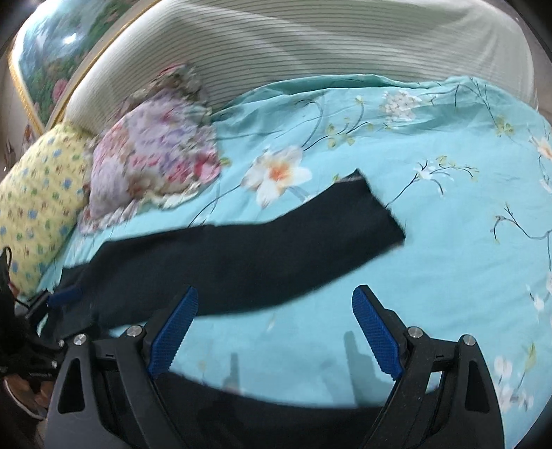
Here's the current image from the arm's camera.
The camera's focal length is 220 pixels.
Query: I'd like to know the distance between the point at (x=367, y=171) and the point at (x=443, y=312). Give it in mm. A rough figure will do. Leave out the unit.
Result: 190
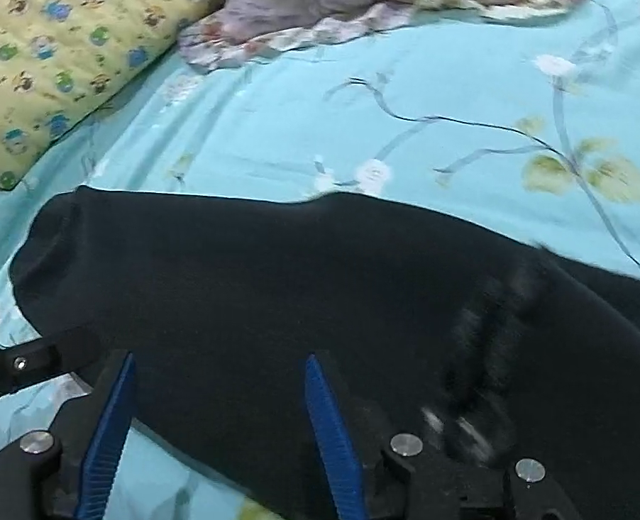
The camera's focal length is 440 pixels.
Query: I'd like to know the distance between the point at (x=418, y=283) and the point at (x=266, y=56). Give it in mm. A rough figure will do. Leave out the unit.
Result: 354
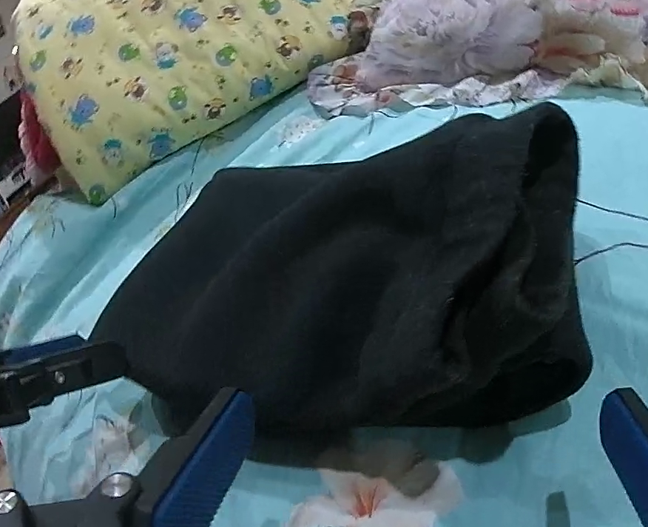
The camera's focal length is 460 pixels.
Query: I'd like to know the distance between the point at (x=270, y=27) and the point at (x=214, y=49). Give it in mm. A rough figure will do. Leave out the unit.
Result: 74
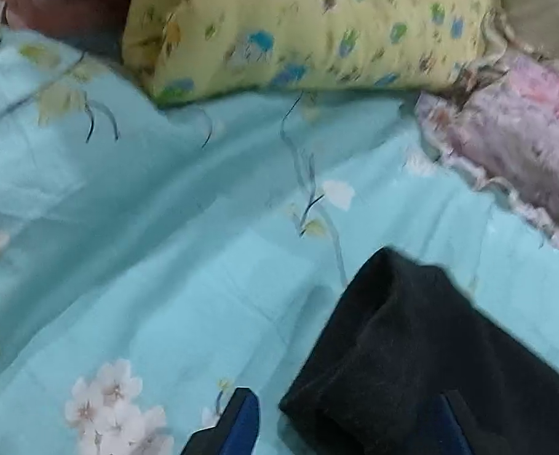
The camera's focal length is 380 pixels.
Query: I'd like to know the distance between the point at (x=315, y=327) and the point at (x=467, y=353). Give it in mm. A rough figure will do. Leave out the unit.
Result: 87
